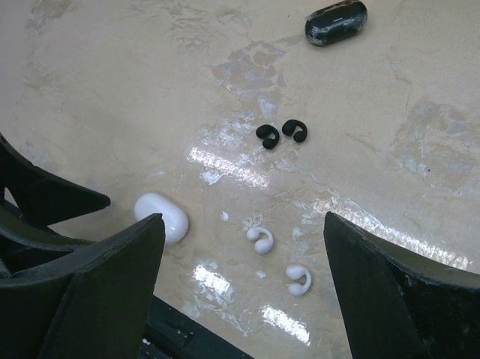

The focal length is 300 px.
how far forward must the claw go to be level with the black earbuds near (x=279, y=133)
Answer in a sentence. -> For the fingertips to be even with the black earbuds near (x=279, y=133), the arm must advance 165 mm.
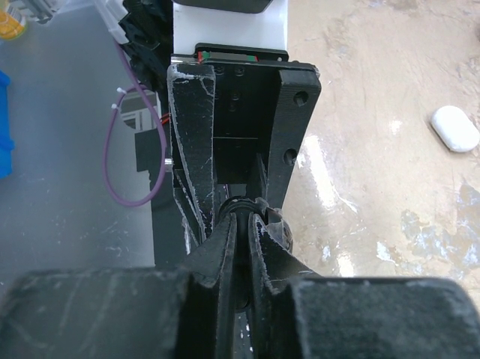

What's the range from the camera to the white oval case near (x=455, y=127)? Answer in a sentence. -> The camera sees the white oval case near (x=455, y=127) at a depth of 377 mm.
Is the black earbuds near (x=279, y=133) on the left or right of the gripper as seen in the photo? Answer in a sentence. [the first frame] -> To line up with the black earbuds near (x=279, y=133), the gripper must shift right.
